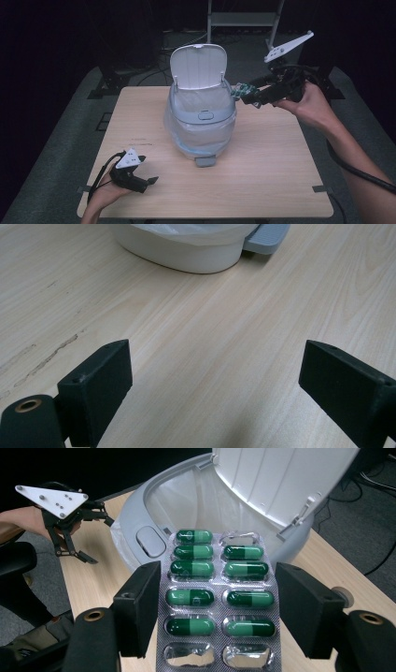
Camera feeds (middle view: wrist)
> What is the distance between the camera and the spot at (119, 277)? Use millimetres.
224 mm
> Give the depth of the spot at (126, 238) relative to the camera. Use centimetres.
22.2 cm
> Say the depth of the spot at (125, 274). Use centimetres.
22.6 cm
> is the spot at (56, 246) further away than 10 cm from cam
yes
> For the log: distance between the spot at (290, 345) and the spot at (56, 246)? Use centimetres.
30.2 cm
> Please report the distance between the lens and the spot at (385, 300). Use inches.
7.7 in
